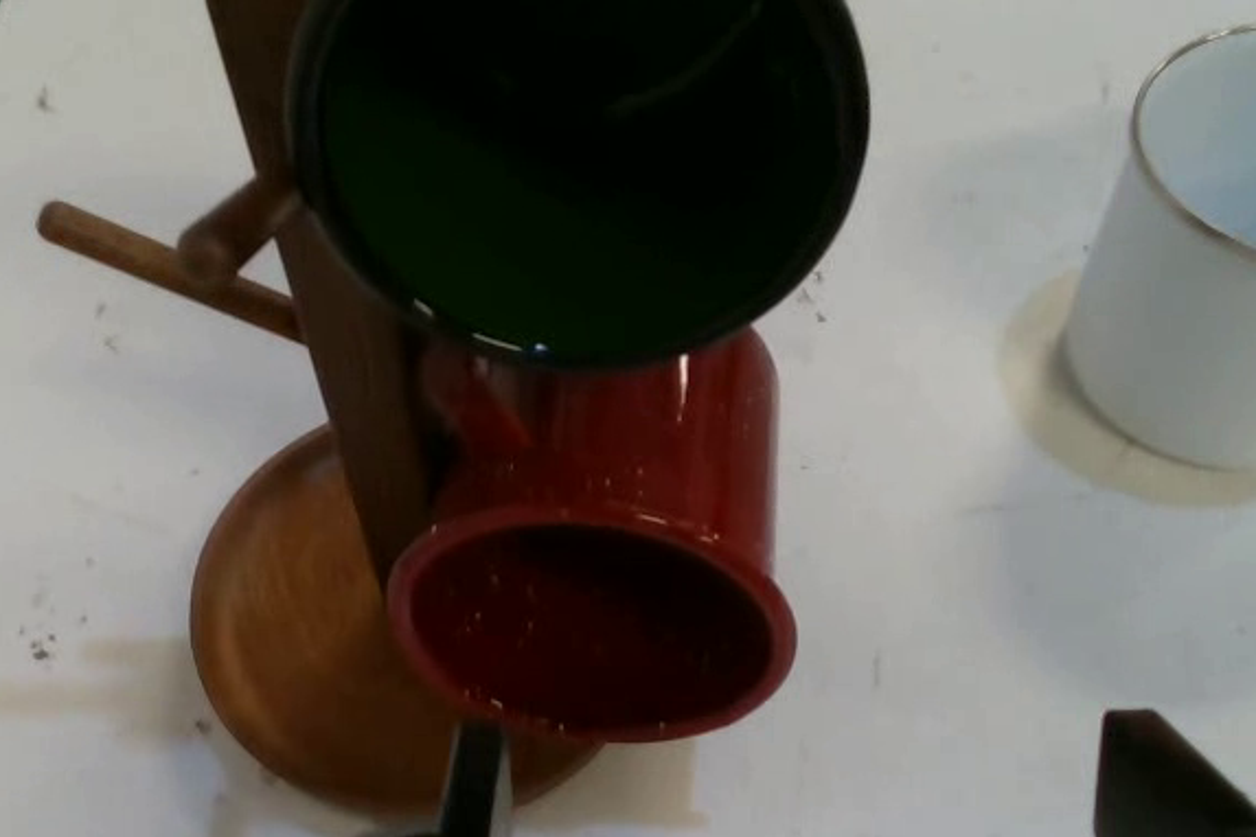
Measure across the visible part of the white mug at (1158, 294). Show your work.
Real size ≈ 12.1 cm
Endpoints: (1158, 69), (1158, 452)
Size in the image = 452 - 69 = 383 px
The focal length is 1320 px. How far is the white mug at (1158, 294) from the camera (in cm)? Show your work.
Depth = focal length * real size / size in the image = 1320 * 12.1 / 383 = 41.7 cm
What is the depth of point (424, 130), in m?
0.251
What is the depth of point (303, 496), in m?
0.425
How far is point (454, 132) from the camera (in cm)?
25.8
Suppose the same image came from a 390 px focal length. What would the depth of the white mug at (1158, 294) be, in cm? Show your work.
Depth = focal length * real size / size in the image = 390 * 12.1 / 383 = 12.3 cm
